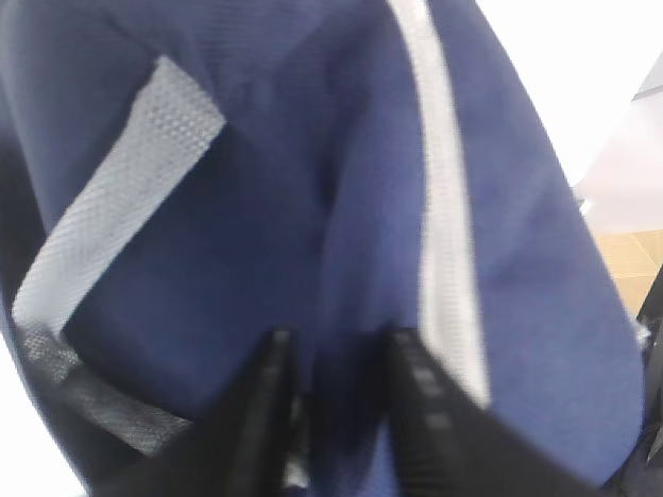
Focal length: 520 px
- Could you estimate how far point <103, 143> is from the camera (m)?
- Roughly 0.111 metres.
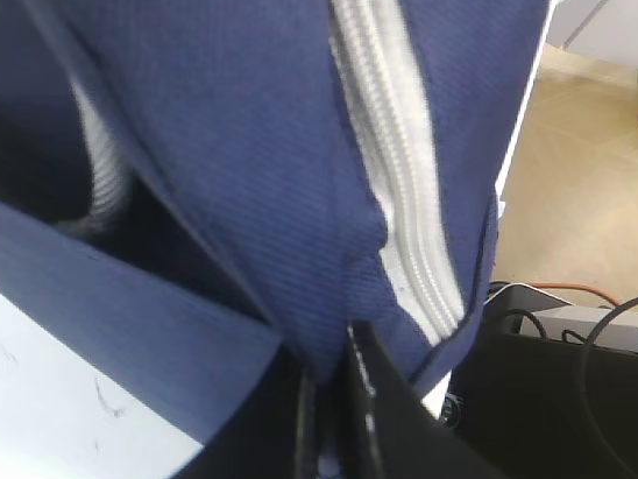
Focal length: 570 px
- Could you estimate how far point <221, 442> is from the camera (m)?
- Roughly 0.076 metres.
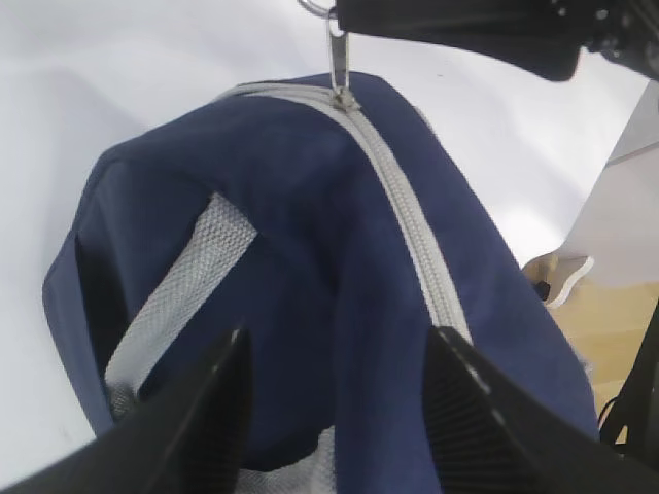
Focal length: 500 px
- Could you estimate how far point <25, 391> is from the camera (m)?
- Roughly 0.299 metres.
